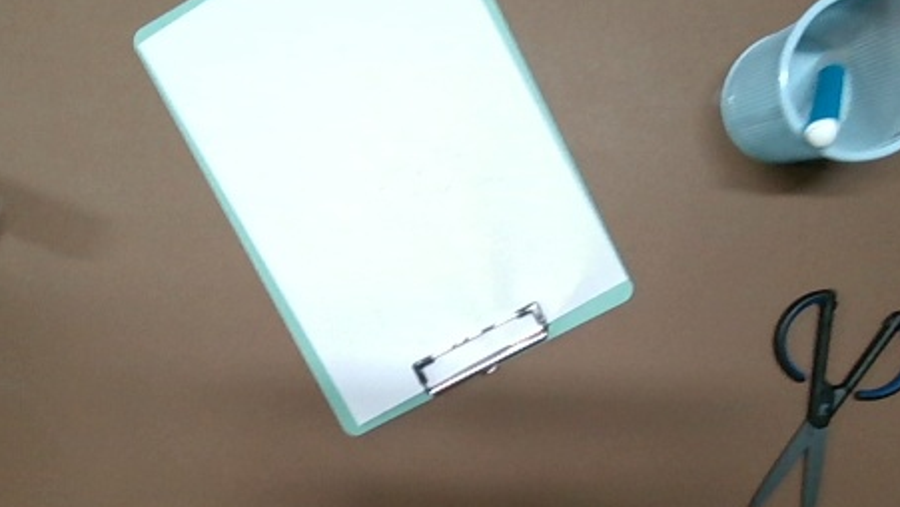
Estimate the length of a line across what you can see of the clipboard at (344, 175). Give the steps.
Actual size ≈ 22.2 cm
Edges: (236, 231), (532, 78)
Size in pixels = √((532 - 236)² + (231 - 78)²) = 333 px
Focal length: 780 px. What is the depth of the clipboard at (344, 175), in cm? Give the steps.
Distance = focal length · actual size / size in pixels = 780 · 22.2 / 333 = 52.0 cm
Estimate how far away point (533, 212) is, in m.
0.515
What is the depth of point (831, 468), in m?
0.533
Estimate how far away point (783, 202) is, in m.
0.506
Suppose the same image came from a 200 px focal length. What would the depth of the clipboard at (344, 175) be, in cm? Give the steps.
Distance = focal length · actual size / size in pixels = 200 · 22.2 / 333 = 13.3 cm
